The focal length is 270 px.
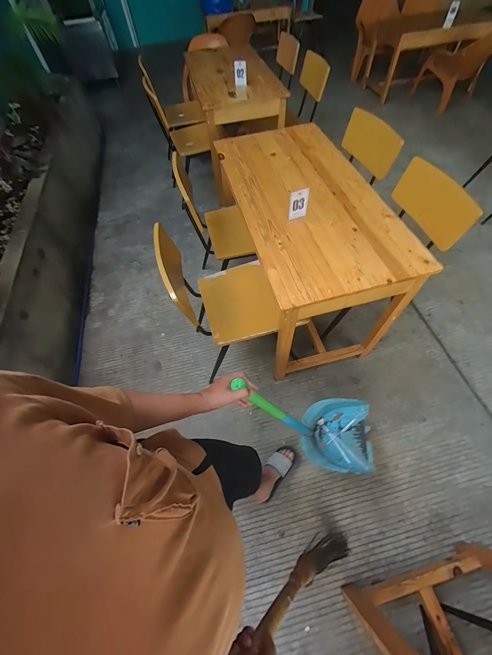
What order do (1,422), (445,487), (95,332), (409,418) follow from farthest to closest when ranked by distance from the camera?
(95,332)
(409,418)
(445,487)
(1,422)

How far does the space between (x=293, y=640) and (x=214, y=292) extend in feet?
4.857

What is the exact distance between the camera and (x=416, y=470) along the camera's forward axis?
123.9cm

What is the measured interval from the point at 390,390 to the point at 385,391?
2.7 centimetres

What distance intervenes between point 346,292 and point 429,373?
99.6 centimetres

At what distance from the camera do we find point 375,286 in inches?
35.53

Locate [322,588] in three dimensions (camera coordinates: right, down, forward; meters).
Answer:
(0.305, 1.037, 1.053)

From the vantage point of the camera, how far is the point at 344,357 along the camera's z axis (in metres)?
1.471

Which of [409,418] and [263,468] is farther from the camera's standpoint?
[409,418]

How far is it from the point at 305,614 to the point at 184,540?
46.57 inches

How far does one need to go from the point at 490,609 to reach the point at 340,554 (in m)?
0.573

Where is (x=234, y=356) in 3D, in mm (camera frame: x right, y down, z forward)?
(-71, 174, 1601)

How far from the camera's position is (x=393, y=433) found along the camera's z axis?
4.353 feet

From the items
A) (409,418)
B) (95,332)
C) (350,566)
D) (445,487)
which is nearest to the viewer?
(350,566)

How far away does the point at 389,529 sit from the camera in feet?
3.735

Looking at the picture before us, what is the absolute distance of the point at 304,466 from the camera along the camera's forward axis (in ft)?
4.194

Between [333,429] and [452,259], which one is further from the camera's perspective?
[452,259]

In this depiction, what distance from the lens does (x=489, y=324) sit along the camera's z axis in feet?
5.414

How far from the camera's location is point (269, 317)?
4.959 ft

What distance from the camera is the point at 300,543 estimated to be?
1.128m

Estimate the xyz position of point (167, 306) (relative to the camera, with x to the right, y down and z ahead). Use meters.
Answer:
(-0.556, -0.151, 1.878)

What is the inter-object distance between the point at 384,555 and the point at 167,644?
4.188 feet

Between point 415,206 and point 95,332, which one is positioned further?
point 95,332
